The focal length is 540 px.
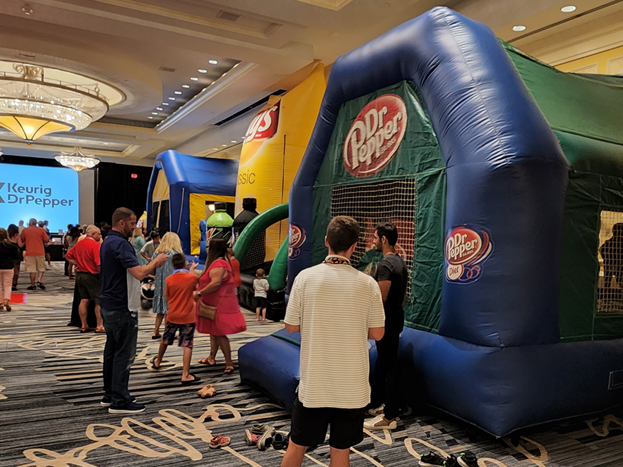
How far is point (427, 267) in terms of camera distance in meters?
3.79

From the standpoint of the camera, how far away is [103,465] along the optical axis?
2.94m

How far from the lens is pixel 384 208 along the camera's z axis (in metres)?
4.31

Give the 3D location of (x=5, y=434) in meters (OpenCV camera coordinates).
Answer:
(-1.87, 1.23, 3.38)

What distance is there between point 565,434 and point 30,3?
7.67 metres

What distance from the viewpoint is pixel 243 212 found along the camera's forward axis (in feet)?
28.6

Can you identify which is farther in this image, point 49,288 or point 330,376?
point 49,288

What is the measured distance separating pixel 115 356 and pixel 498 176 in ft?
9.18

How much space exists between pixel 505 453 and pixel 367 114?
2.69 meters

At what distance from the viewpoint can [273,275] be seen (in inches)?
231

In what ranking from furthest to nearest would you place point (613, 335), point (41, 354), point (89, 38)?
point (89, 38) → point (41, 354) → point (613, 335)

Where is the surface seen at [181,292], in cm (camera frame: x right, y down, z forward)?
(-106, 48, 450)

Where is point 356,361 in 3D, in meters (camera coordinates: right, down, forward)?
(0.19, 0.54, 2.27)

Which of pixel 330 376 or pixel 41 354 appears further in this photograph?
pixel 41 354

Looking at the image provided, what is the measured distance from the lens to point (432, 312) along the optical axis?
12.2 feet

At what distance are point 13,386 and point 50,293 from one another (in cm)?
639

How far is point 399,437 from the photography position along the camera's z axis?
3358mm

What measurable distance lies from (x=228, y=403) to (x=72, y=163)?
12.9m

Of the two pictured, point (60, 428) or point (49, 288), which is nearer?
point (60, 428)

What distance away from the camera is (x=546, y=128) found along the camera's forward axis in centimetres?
317

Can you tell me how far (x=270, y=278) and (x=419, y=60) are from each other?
3.02 metres

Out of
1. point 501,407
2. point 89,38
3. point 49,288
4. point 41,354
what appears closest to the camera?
point 501,407

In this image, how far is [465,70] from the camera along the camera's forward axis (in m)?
3.42
